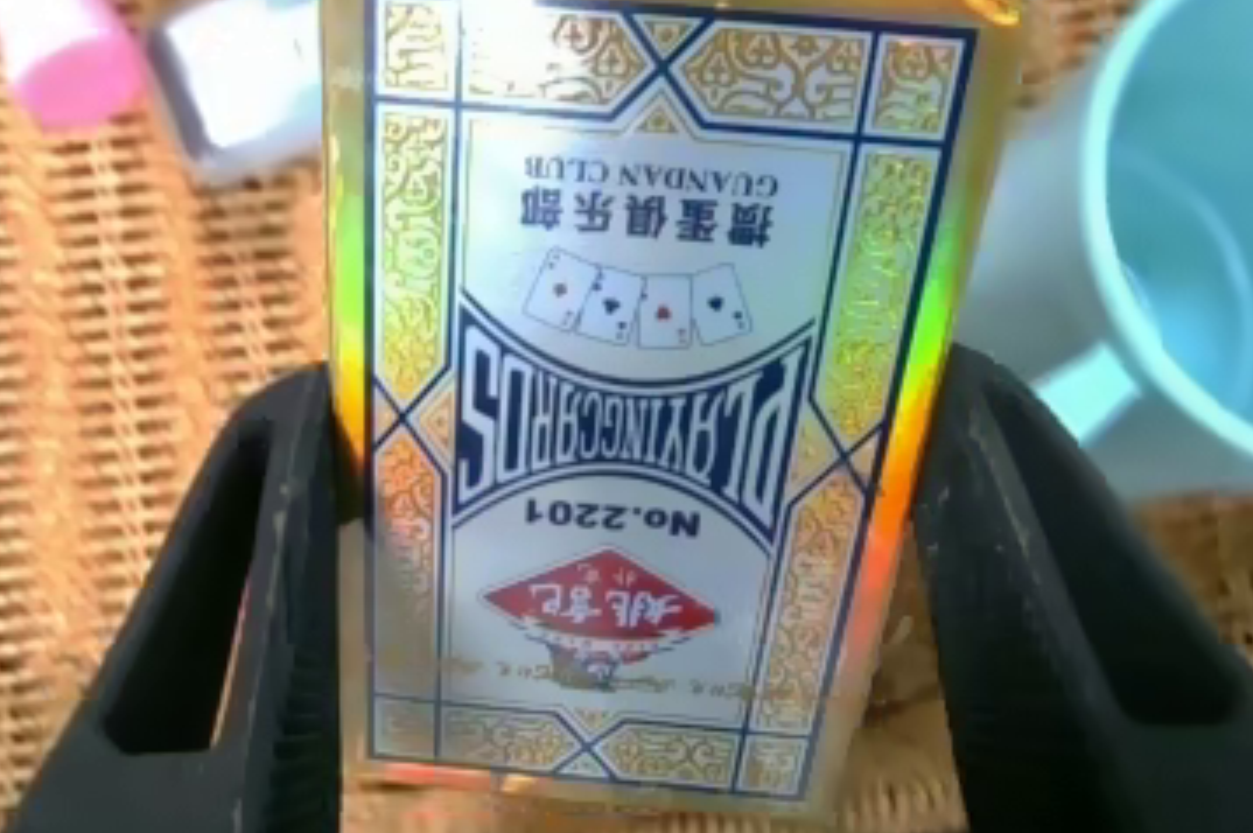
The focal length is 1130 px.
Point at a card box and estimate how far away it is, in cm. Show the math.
Location: (635, 383)
Opposite edges: (332, 343), (931, 394)
Apparent size = √((931 − 332)² + (394 − 343)²) = 601 px
Real size ≈ 5.6 cm
Depth = focal length × real size / apparent size = 1130 × 5.6 / 601 = 10.5 cm
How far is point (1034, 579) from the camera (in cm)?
8.7
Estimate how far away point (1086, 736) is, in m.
0.077
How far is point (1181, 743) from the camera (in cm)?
7.5
